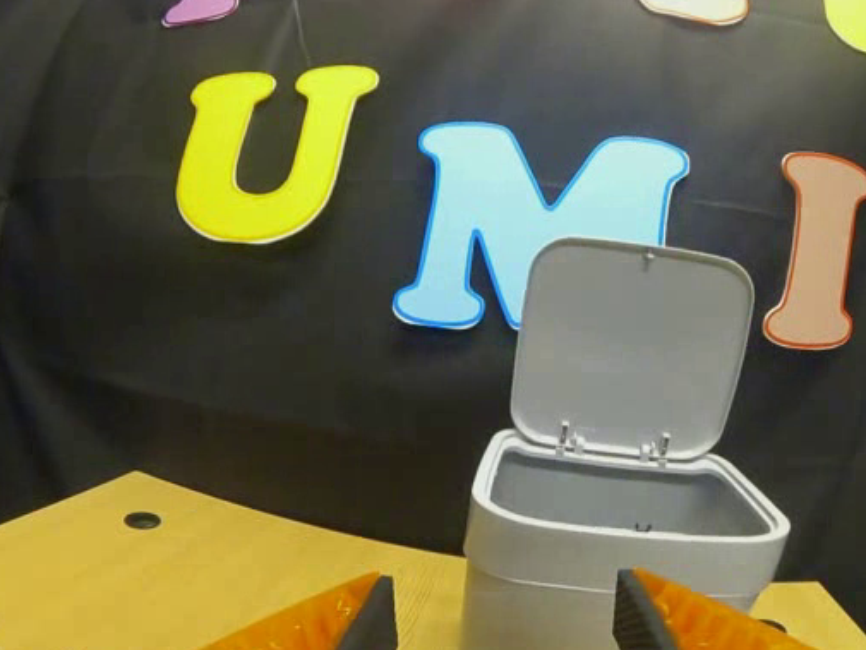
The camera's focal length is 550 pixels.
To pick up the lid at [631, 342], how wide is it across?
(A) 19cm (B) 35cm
A
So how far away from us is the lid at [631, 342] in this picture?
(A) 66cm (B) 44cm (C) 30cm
B
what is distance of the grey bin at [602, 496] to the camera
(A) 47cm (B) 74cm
A
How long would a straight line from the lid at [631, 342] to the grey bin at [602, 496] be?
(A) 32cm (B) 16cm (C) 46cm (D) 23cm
B
